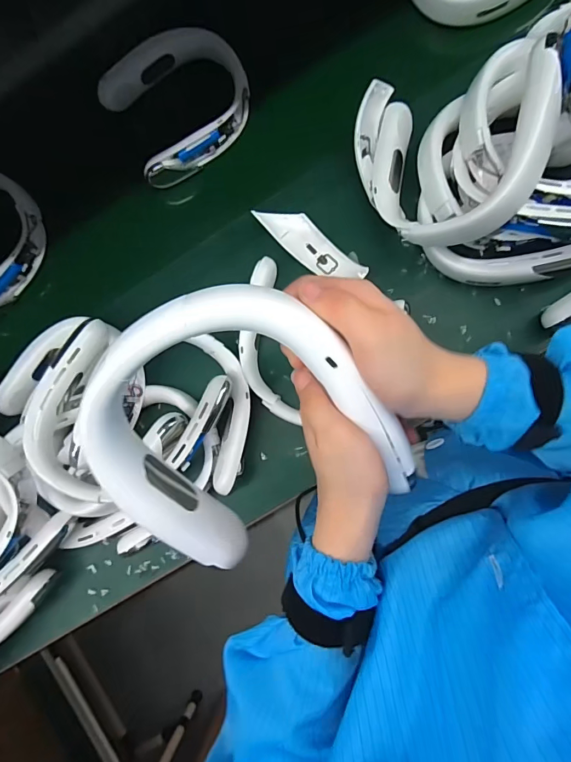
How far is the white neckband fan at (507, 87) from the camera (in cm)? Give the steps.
Edge pixels: (500, 49), (500, 230)
Actual size ≈ 21.8 cm
Size in the image = 230 − 49 = 181 px
Focal length ≈ 410 px
Distance from the camera = focal length × actual size / size in the image = 410 × 21.8 / 181 = 49.4 cm
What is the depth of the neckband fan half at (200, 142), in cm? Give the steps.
Edge pixels: (106, 109), (224, 40)
Actual size ≈ 20.2 cm
Size in the image = √((224 − 106)² + (109 − 40)²) = 137 px
Distance from the camera = focal length × actual size / size in the image = 410 × 20.2 / 137 = 60.5 cm
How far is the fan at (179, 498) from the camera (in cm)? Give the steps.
Edge pixels: (102, 490), (355, 362)
Actual size ≈ 18.8 cm
Size in the image = √((355 − 102)² + (490 − 362)²) = 284 px
Distance from the camera = focal length × actual size / size in the image = 410 × 18.8 / 284 = 27.1 cm
